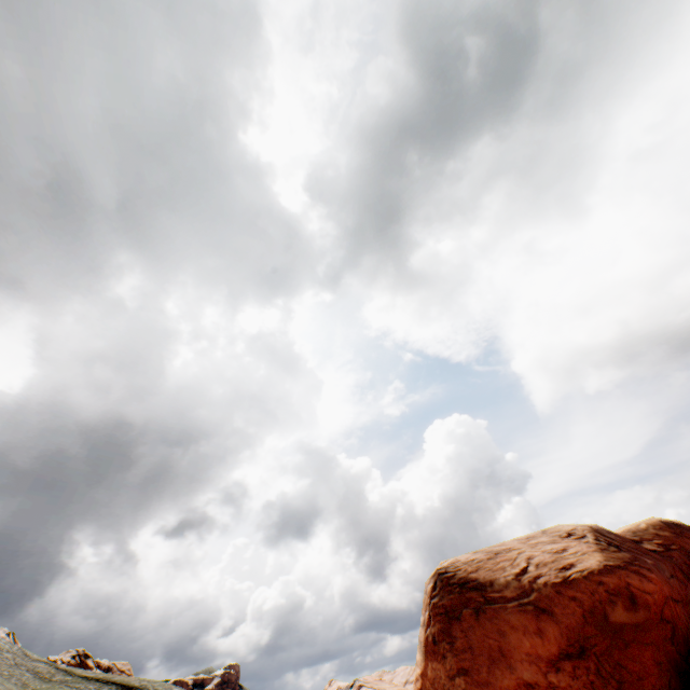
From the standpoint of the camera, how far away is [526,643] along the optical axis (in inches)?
504

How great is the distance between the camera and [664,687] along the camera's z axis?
12.3 meters

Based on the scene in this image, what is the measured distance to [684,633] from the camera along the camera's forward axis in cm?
1380

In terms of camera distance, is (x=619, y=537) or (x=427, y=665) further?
(x=619, y=537)

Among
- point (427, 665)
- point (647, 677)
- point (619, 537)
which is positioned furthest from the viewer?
point (619, 537)

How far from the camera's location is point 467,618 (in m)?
14.5

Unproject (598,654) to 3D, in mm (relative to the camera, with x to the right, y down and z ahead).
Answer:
(9412, 11490, 12789)

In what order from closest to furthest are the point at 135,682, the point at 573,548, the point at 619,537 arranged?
the point at 573,548
the point at 619,537
the point at 135,682

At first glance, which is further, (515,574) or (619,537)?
(619,537)

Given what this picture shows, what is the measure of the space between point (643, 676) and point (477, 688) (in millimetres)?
5799

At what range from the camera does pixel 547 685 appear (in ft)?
39.9

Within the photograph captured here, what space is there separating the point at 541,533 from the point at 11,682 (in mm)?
52774

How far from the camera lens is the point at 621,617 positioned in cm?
1303

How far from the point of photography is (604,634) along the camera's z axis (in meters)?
12.9

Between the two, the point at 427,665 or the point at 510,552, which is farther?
the point at 510,552

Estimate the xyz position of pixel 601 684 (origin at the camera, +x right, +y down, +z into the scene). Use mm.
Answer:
(9115, 12070, 12281)

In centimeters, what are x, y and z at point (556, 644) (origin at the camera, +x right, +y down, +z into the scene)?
(781, 1103, 1272)

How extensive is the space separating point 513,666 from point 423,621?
4.66 m

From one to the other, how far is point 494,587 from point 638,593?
5.23m

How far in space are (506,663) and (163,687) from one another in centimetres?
5459

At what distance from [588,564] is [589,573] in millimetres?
579

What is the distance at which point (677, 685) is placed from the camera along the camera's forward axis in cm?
1266

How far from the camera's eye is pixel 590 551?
612 inches
